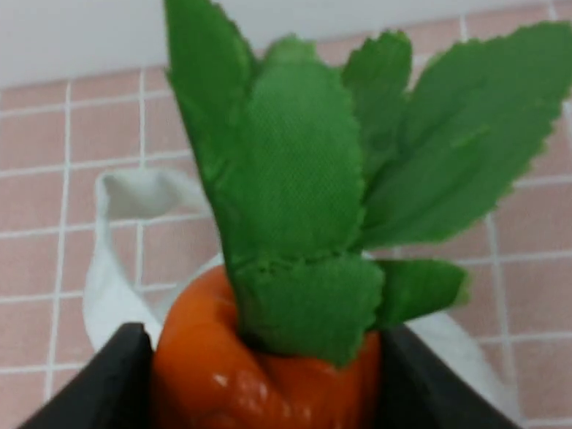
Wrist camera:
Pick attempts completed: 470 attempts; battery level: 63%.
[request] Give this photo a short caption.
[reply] Toy carrot close to the gripper
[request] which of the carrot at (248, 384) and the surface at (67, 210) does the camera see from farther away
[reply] the surface at (67, 210)
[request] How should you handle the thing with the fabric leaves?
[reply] Grip it gently around its solid body rather than by the floppy leaves, which could bend or pull off.
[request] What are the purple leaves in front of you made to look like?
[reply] The leaves are green rather than purple, and they look like the leafy top of a plant.
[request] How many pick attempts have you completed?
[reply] I have completed 470 pick attempts.
